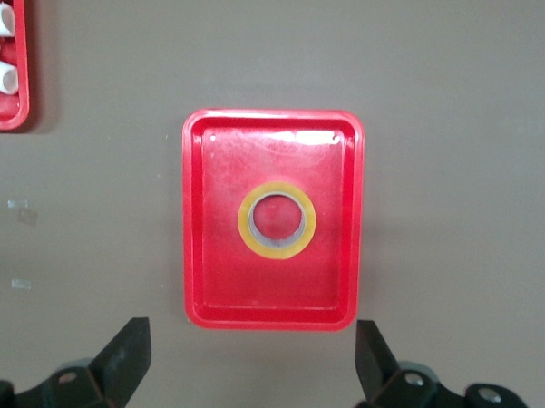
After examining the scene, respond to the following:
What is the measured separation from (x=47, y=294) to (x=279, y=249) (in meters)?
0.394

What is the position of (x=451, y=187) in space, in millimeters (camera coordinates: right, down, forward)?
(277, -26, 536)

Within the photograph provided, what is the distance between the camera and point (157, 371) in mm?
587

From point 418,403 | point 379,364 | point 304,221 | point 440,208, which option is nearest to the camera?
point 418,403

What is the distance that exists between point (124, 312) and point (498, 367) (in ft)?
2.034

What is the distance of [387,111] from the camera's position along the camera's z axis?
527 mm

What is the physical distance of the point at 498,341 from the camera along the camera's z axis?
56.2cm

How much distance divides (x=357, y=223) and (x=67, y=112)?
47.5 centimetres

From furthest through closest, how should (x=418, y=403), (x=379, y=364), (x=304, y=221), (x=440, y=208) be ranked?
1. (x=440, y=208)
2. (x=304, y=221)
3. (x=379, y=364)
4. (x=418, y=403)

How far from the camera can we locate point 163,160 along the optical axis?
547mm

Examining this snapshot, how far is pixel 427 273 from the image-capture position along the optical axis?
21.78 inches

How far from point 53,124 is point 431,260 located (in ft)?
2.064

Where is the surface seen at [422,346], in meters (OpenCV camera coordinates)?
(0.245, 0.234, 0.567)

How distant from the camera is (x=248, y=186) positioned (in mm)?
545

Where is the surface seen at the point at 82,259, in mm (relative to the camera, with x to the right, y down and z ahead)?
(-305, 90, 569)

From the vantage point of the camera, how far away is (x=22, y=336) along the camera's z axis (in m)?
0.587

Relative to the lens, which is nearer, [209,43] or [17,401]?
[17,401]

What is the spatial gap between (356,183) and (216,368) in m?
0.379

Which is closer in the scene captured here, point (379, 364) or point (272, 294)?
point (379, 364)

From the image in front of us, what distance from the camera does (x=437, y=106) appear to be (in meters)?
0.523

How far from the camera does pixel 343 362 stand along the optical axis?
0.575 metres

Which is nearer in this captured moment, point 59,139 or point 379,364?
point 379,364

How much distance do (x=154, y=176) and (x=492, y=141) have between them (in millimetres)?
525
